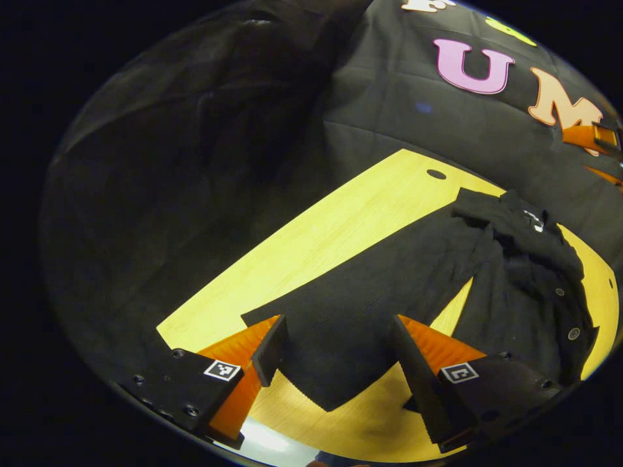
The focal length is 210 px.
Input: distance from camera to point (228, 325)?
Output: I'd say 16.8 cm.
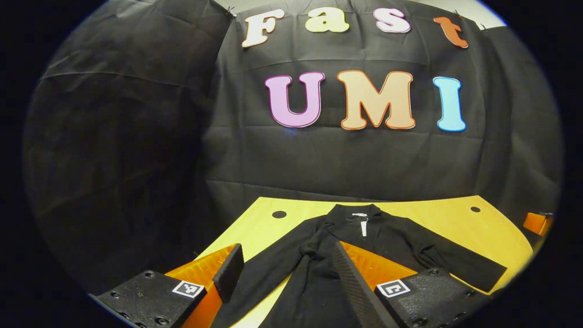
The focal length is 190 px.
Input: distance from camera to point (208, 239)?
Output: I'd say 93.2 cm.
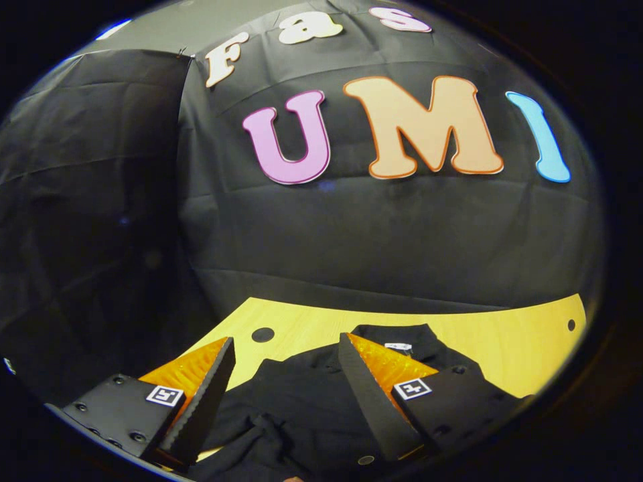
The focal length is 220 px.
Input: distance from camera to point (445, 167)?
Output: I'd say 43.9 cm.
